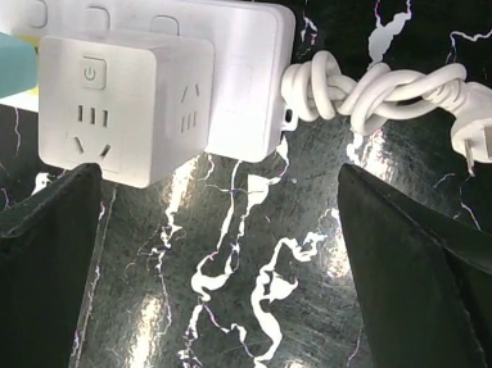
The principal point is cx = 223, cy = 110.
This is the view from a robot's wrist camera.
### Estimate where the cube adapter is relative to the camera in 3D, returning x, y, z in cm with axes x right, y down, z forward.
(-4.1, -0.1, 20.6)

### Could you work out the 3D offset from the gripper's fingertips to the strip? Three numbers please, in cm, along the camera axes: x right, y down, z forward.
(-8.5, -7.8, 12.8)

